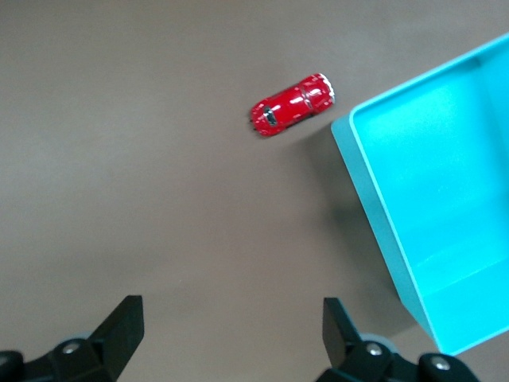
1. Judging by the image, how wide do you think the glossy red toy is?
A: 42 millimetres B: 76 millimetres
A
